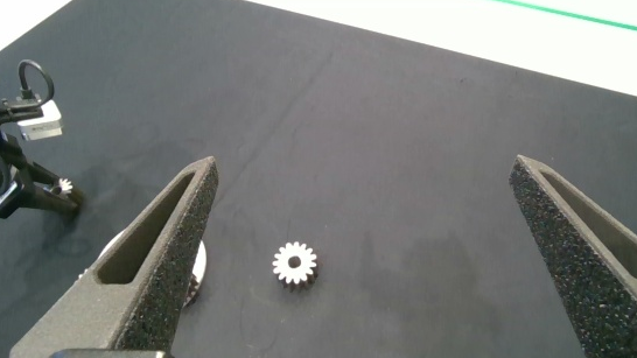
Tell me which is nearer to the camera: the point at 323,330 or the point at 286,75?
the point at 323,330

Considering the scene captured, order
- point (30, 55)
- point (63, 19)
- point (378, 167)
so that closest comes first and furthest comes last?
1. point (378, 167)
2. point (30, 55)
3. point (63, 19)

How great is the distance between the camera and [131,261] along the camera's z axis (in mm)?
88

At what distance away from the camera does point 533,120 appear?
0.573 m

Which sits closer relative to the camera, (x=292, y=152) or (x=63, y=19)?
(x=292, y=152)

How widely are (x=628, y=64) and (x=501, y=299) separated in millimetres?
499

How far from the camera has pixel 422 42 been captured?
694 millimetres

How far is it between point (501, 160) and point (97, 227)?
570 millimetres

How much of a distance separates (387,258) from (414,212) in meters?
0.076

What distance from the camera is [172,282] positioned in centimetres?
8.8

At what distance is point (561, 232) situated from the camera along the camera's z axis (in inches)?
3.77

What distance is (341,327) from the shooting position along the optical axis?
0.422 meters

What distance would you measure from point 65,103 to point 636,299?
0.795m

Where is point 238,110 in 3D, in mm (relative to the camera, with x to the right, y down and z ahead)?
(-131, -113, 628)

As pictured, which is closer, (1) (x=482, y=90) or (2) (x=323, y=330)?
(2) (x=323, y=330)

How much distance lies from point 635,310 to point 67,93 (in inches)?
32.07

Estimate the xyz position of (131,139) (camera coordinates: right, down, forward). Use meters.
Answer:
(-0.297, -0.063, 0.609)

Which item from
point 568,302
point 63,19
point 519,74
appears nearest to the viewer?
point 568,302

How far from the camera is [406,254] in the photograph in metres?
0.466

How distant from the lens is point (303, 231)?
1.621 ft

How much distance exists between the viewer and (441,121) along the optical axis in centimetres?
58.4

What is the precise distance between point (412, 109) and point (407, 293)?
29.9 centimetres

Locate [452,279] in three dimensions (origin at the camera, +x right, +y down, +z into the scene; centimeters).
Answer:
(15.9, 12.0, 44.4)
